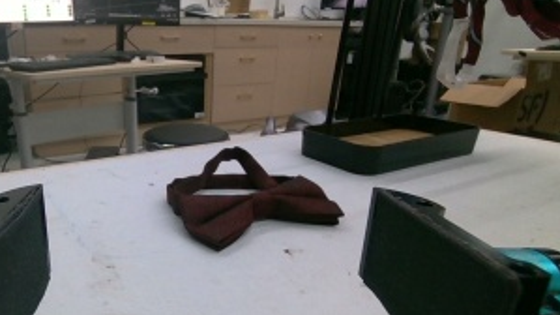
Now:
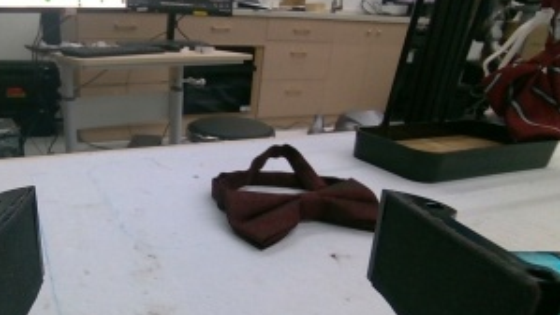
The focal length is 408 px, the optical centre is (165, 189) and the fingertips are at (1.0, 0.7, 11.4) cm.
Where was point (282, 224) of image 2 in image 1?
[236, 224]
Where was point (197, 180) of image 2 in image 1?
[153, 188]
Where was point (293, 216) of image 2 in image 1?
[246, 216]
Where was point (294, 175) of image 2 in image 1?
[247, 176]
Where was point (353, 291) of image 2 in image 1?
[307, 284]
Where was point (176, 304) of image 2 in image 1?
[137, 312]
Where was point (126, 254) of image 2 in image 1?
[84, 266]
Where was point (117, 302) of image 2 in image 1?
out of view
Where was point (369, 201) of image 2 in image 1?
[317, 196]
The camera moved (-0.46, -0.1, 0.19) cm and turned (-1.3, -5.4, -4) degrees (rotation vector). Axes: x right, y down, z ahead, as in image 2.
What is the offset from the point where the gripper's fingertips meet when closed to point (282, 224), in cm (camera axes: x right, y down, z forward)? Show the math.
Match in image 1: (236, 224)
Lens distortion: small
Without the rotation = (236, 224) rotated by (1.3, 5.4, 4) degrees = (274, 222)
Shift in x = 274 − 282 = -8 px, too small to triangulate
Estimated depth ≈ 27.3 cm
Right of the camera = (x − centre x) × depth ÷ focal length = (282 − 165) × 27.3 ÷ 408 = 7.8 cm
Down from the camera = (y − centre y) × depth ÷ focal length = (224 − 189) × 27.3 ÷ 408 = 2.3 cm
Offset = (right, down, depth) − fingertips = (7.8, 2.3, 27.3) − (1.0, 0.7, 11.4) = (6.8, 1.6, 15.9) cm
Between the fingers? no
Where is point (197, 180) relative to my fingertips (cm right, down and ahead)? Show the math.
Match in image 1: (153, 188)
Lens distortion: small
Without the rotation = (153, 188) rotated by (1.3, 5.4, 4) degrees = (192, 179)
Shift in x = 192 − 197 = -5 px, too small to triangulate
Estimated depth ≈ 36.9 cm
Right of the camera = (x − centre x) × depth ÷ focal length = (197 − 165) × 36.9 ÷ 408 = 2.9 cm
Down from the camera = (y − centre y) × depth ÷ focal length = (180 − 189) × 36.9 ÷ 408 = -0.8 cm
Offset = (right, down, depth) − fingertips = (2.9, -0.8, 36.9) − (1.0, 0.7, 11.4) = (1.9, -1.5, 25.5) cm
Between the fingers? no
